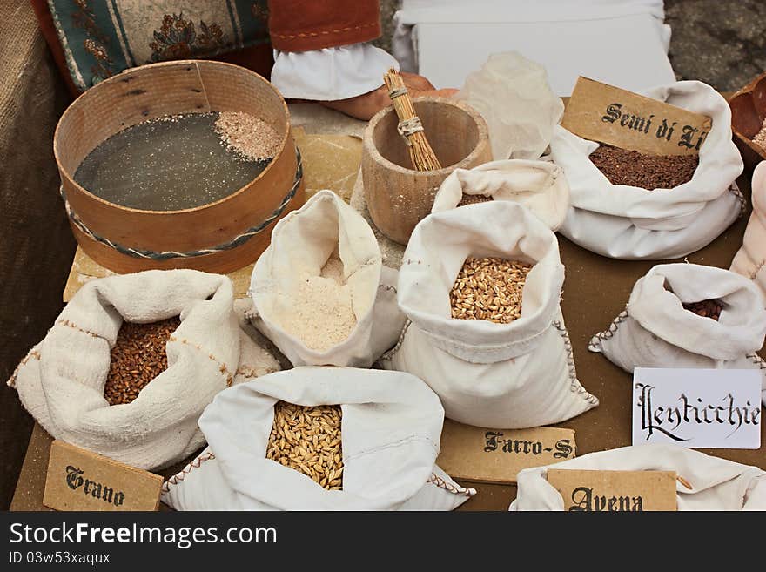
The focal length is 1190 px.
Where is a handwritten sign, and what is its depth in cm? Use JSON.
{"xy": [633, 120], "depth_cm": 133.3}
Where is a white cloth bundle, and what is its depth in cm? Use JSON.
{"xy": [366, 447], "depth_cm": 109.8}
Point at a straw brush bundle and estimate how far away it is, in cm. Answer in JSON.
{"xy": [410, 124], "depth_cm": 122.0}
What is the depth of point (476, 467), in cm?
117.4
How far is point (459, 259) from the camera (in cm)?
115.6
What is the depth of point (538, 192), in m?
1.239
